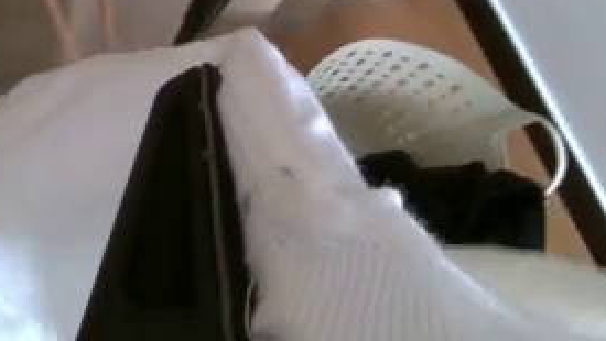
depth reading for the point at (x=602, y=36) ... 1.52 metres
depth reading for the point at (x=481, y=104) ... 1.33 metres
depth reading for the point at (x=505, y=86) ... 1.75 metres
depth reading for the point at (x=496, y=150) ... 1.31 metres
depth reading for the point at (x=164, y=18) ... 1.17 metres
